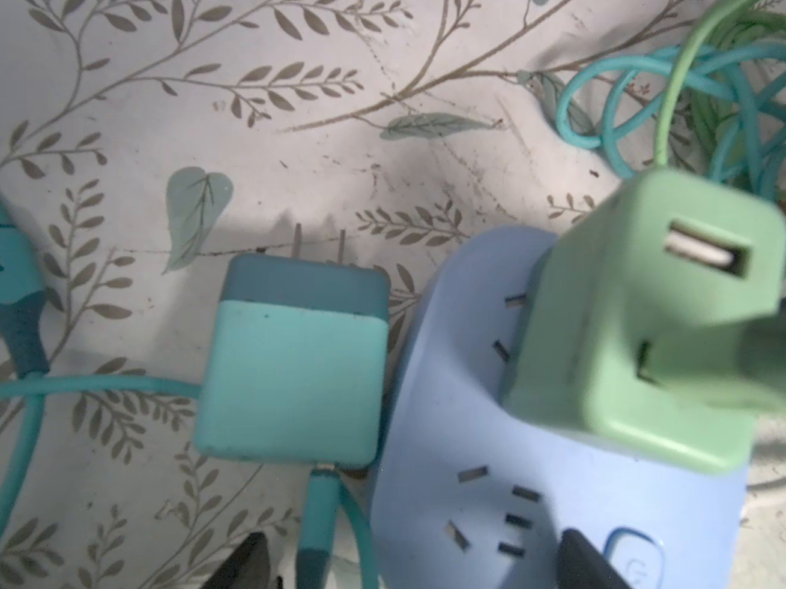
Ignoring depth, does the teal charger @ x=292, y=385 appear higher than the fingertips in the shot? yes
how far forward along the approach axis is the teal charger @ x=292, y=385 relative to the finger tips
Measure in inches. 0.6 inches
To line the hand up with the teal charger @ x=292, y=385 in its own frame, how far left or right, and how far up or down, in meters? 0.026 meters left, 0.034 meters up
